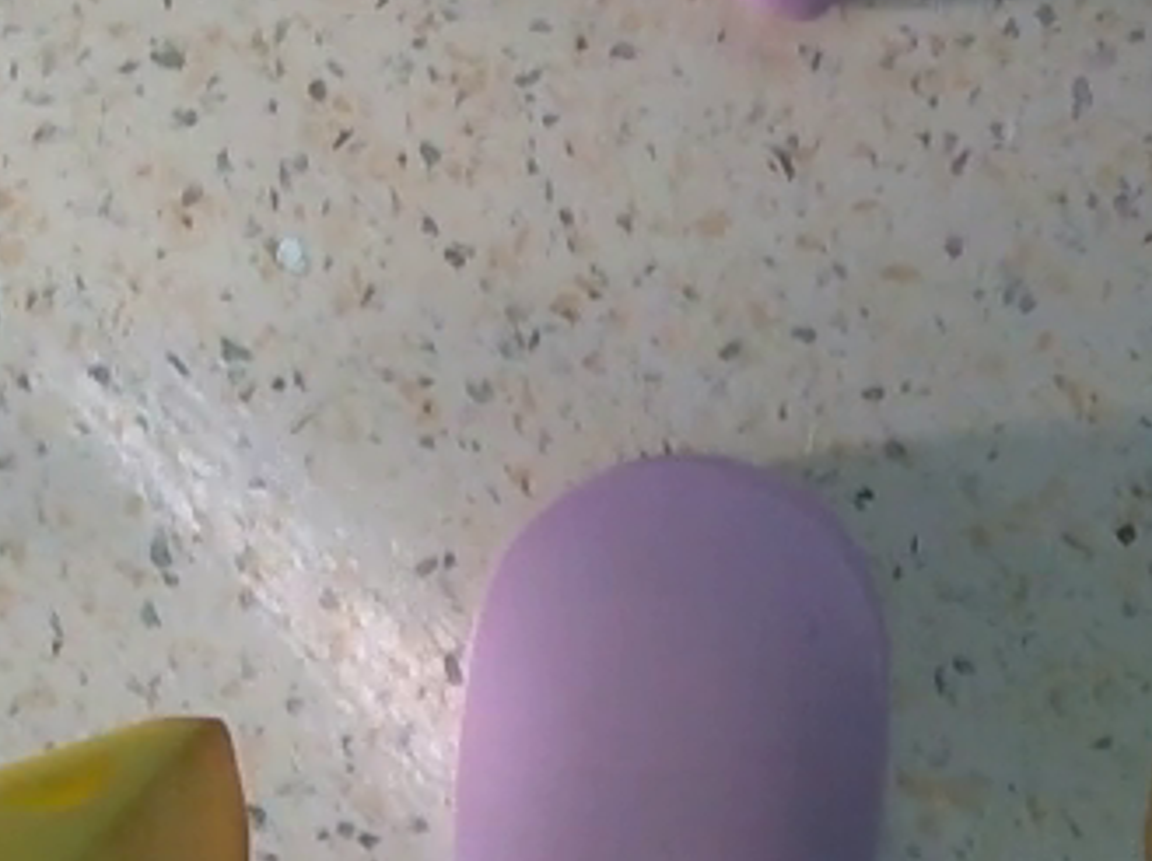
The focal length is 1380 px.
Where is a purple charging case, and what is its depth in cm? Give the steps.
Position in the image: (670, 775)
Endpoints: (456, 769), (883, 783)
Span in the image = √((883 - 456)² + (783 - 769)²) = 427 px
Actual span ≈ 4.2 cm
Distance = focal length · actual span / span in the image = 1380 · 4.2 / 427 = 13.6 cm
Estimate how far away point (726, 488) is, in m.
0.13
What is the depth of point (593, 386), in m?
0.16
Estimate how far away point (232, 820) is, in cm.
9.2
